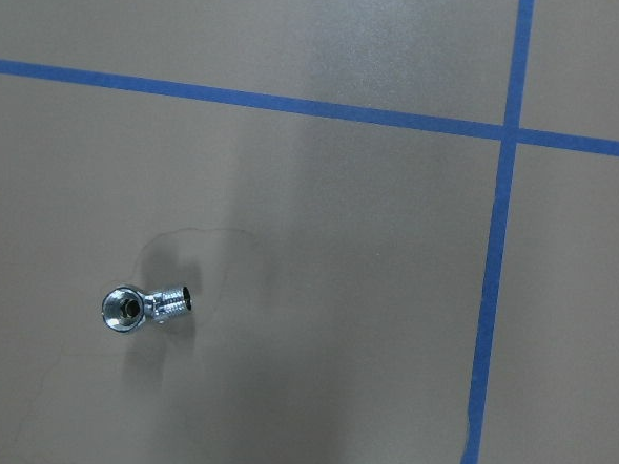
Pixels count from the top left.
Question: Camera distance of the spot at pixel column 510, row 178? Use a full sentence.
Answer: Seen from the camera, the spot at pixel column 510, row 178 lies at a depth of 315 mm.

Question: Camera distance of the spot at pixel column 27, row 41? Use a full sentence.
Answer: Seen from the camera, the spot at pixel column 27, row 41 lies at a depth of 343 mm.

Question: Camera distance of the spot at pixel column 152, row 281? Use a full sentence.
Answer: Seen from the camera, the spot at pixel column 152, row 281 lies at a depth of 319 mm.

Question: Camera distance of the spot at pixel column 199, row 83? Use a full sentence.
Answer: Seen from the camera, the spot at pixel column 199, row 83 lies at a depth of 333 mm.

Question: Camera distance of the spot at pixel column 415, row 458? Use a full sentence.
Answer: Seen from the camera, the spot at pixel column 415, row 458 lies at a depth of 298 mm.

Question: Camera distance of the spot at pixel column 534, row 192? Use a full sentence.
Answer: Seen from the camera, the spot at pixel column 534, row 192 lies at a depth of 314 mm.

